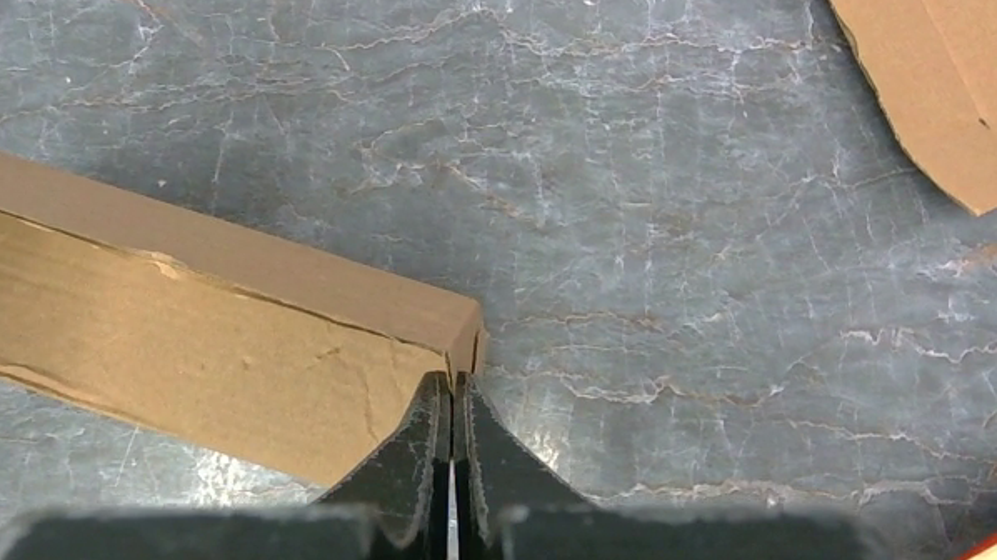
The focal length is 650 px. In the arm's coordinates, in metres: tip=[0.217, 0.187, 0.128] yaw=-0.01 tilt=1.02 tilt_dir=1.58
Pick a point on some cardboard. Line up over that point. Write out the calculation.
Cardboard: at (157, 327)
Where the gripper would land: (460, 396)
Gap right in the picture ≈ -0.076 m
Gap up in the picture ≈ 0.016 m
Picture right, in the arm's axes = (cos(yaw), sin(yaw)) = (cos(-0.01), sin(-0.01)) = (1.000, -0.010)
Picture up, in the arm's axes = (-sin(yaw), cos(yaw)) = (0.010, 1.000)
Move = gap right · picture right + gap up · picture up = -0.076 · (1.000, -0.010) + 0.016 · (0.010, 1.000) = (-0.076, 0.017) m
New position = tip + move = (0.217, 0.187) + (-0.076, 0.017) = (0.141, 0.204) m
Length of the move = √((-0.076)² + 0.017²) = 0.078 m
Already lined up (within 0.02 m)? 0.078 ≥ 0.02, so no
